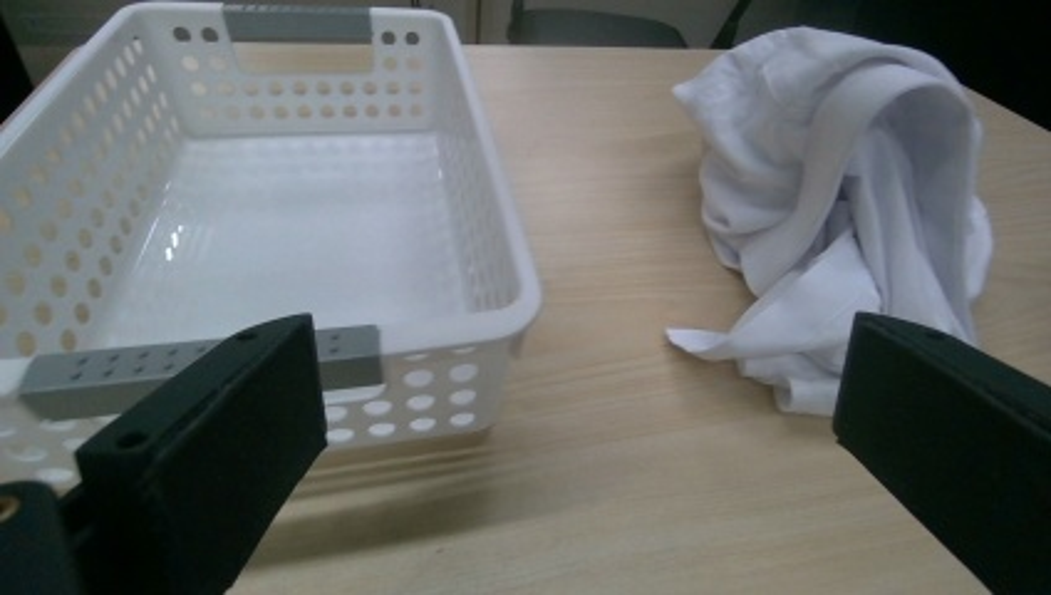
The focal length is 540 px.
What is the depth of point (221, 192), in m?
0.30
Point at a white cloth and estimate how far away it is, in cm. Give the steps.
Location: (834, 115)
Edge pixels: (825, 413), (837, 34)
Size in the image = √((837 - 825)² + (413 - 34)²) = 379 px
True size ≈ 16.0 cm
Depth = focal length × true size / size in the image = 540 × 16.0 / 379 = 22.8 cm
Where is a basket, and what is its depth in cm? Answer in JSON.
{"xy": [254, 179], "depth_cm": 30.8}
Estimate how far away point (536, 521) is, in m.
0.19
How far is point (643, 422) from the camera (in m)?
0.22
